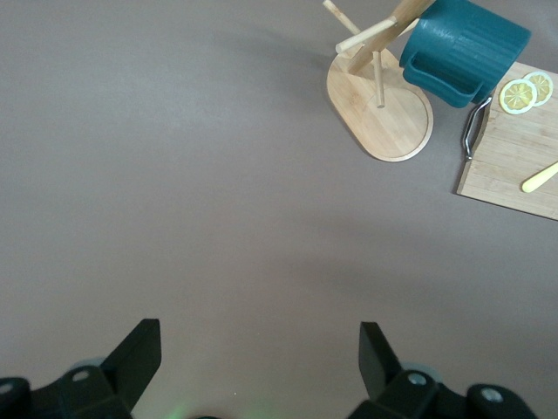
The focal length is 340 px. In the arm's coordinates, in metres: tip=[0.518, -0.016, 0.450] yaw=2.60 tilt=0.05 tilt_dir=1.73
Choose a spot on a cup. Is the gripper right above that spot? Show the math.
Cup: at (462, 47)
Where the gripper would land: (268, 215)
Offset right in the image ~ 0.194 m
Offset up in the image ~ 0.196 m
Image right, in the arm's axes = (cos(yaw), sin(yaw)) = (cos(2.60), sin(2.60)) = (-0.857, 0.516)
Image up, in the arm's axes = (-sin(yaw), cos(yaw)) = (-0.516, -0.857)
Move = offset right * image right + offset up * image up = 0.194 * (-0.857, 0.516) + 0.196 * (-0.516, -0.857) = (-0.267, -0.068) m
Target = tip + move = (0.518, -0.016) + (-0.267, -0.068) = (0.251, -0.084) m
Distance to move = sqrt((-0.267)**2 + (-0.068)**2) = 0.276 m
Lined up (within 0.02 m)? 0.276 >= 0.02, so no
